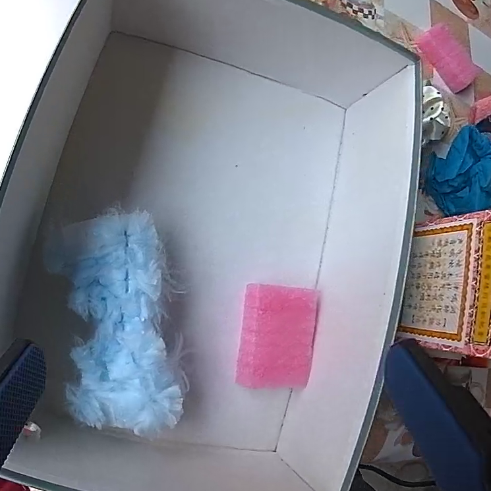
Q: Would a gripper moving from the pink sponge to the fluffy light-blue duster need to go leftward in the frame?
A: Yes.
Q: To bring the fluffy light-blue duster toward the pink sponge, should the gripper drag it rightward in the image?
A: Yes.
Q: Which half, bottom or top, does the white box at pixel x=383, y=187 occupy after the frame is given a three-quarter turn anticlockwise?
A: Bottom.
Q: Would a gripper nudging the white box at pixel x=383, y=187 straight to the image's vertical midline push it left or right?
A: Left.
